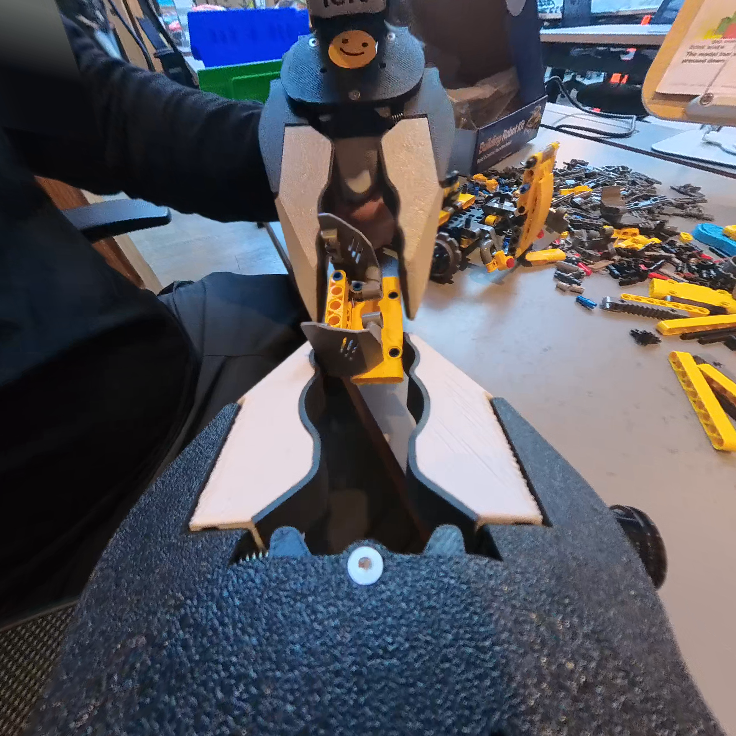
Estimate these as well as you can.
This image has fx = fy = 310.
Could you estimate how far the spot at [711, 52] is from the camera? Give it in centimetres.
37.6 cm
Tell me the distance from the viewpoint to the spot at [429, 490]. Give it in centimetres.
6.9 cm
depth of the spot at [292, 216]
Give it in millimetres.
145 mm
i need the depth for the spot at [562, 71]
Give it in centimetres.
203.1 cm
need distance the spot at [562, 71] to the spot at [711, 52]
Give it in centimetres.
243.5 cm
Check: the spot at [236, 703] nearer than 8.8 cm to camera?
yes
